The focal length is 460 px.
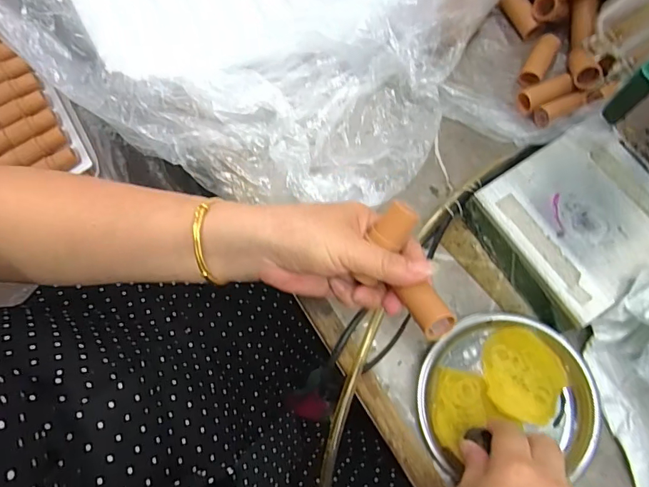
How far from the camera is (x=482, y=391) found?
353mm

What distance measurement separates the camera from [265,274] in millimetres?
302

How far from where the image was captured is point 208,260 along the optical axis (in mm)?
296

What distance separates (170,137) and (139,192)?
67mm

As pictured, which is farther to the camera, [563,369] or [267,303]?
[267,303]

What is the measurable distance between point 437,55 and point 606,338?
0.263 m

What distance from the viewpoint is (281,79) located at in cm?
39.3

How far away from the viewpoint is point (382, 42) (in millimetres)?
369

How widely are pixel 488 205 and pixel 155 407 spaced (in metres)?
0.277

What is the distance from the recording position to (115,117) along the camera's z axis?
35.3 centimetres

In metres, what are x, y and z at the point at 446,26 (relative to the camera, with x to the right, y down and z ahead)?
(0.103, -0.183, 0.390)

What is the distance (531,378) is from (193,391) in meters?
0.259

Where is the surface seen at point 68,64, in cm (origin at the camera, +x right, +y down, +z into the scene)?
(-20.4, -14.2, 36.6)

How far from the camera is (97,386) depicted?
0.923 feet

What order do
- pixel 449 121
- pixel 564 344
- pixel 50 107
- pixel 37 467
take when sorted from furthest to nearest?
pixel 50 107 > pixel 449 121 > pixel 564 344 > pixel 37 467

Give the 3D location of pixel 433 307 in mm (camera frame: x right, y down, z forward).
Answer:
(65, 38, 274)

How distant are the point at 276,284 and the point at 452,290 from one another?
0.160m

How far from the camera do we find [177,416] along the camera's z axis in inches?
12.59

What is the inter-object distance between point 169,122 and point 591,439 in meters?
0.393

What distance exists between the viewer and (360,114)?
0.391 metres

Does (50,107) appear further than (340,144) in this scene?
Yes

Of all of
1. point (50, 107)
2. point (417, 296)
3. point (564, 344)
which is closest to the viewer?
point (417, 296)
